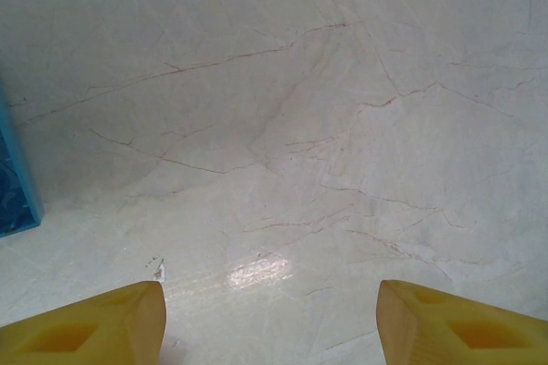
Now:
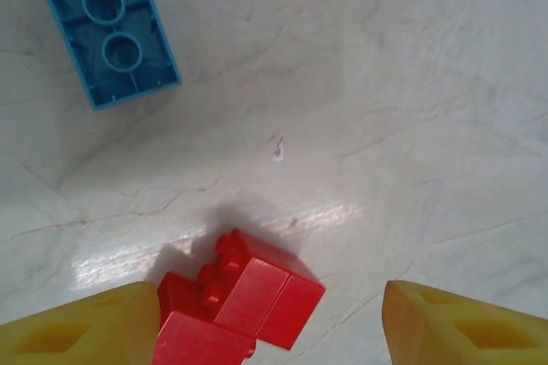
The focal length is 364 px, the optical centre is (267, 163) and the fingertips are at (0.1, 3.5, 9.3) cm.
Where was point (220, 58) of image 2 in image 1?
[97, 183]
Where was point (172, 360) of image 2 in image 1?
out of view
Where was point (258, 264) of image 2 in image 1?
out of view
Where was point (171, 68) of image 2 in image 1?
[28, 209]
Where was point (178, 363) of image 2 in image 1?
out of view
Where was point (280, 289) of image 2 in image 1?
out of view
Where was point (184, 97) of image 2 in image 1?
[53, 224]
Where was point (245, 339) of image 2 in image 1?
out of view
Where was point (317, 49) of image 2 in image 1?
[202, 171]
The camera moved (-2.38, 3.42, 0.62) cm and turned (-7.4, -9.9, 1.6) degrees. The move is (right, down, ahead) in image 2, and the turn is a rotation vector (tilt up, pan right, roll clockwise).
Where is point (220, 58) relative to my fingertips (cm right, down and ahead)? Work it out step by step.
Same point in image 1: (97, 183)
Lens distortion: small
Corrected for the turn = (97, 183) rotated by (7.4, 9.9, -1.6) degrees = (168, 140)
Disparity in y = 140 - 58 = 82 px
Pixels from centre = 140 - 163 = -23 px
Depth = (focal length * move down - pixels from centre * move ahead) / disparity = (364 * 3.42 - (-23) * 0.62) / 82 = (1244.88 - (-14.26)) / 82 = 1259.14 / 82 = 15.4 cm
Right of the camera = (x - centre x) * depth / focal length = (220 - 267) * 15.4 / 364 = -2.0 cm
Down from the camera = (y - centre y) * depth / focal length = (58 - 163) * 15.4 / 364 = -4.4 cm
Offset = (right, down, depth) - fingertips = (-2.0, -4.4, 15.4) - (0.1, 3.5, 9.3) = (-2.1, -7.9, 6.1) cm
Between the fingers? no
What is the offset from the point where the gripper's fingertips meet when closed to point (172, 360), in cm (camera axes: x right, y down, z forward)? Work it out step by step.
Same point in image 1: out of view, so can't triangulate
Depth by eye ≈ 13.8 cm
Right of the camera = (x - centre x) * depth / focal length = (172 - 267) * 13.8 / 364 = -3.6 cm
Down from the camera = (y - centre y) * depth / focal length = (360 - 163) * 13.8 / 364 = 7.5 cm
Offset = (right, down, depth) - fingertips = (-3.6, 7.5, 13.8) - (0.1, 3.5, 9.3) = (-3.7, 4.0, 4.5) cm
Between the fingers? no
